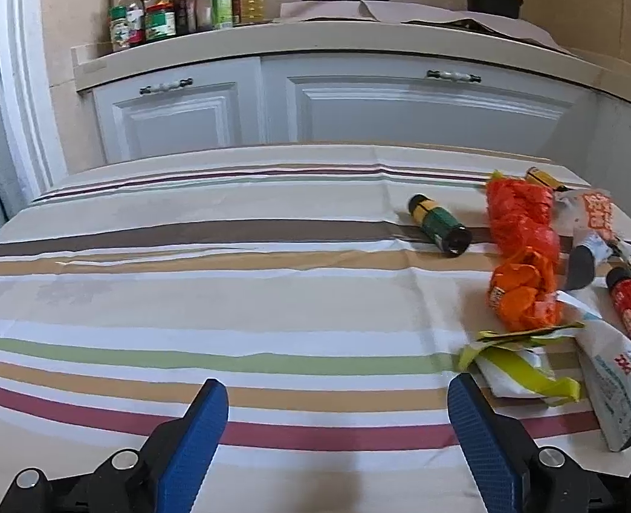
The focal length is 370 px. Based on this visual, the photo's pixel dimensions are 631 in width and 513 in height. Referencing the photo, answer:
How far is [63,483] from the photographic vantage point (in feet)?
0.205

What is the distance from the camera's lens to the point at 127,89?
2.192 ft

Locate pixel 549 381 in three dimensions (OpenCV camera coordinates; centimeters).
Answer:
(10.1, 5.2, 13.1)

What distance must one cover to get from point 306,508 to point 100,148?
2.866 feet

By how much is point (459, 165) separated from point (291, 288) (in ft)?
0.968

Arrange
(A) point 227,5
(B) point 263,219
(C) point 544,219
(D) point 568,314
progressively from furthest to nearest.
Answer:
(A) point 227,5, (B) point 263,219, (C) point 544,219, (D) point 568,314

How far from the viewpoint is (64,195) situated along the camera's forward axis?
0.411 m

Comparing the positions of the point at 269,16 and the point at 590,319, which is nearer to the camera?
the point at 590,319

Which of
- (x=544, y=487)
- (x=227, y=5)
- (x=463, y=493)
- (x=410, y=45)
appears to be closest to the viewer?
(x=544, y=487)

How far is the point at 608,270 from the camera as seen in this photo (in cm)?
23.2

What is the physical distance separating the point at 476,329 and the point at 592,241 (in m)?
0.110

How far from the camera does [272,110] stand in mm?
729

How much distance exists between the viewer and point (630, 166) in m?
0.594

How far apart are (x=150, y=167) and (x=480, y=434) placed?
482 mm

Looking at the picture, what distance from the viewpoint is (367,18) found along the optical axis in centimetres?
66.5

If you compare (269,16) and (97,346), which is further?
(269,16)

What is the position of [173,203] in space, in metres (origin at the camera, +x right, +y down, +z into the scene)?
(-0.138, -0.053, 0.342)

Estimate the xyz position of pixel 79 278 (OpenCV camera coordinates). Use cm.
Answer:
(-18.3, 1.3, 24.4)

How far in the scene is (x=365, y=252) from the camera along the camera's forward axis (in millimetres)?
255

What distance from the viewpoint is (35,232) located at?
1.070ft

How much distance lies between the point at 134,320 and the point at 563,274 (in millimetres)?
293

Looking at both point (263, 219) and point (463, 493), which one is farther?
point (263, 219)

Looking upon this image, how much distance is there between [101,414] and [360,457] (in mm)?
124
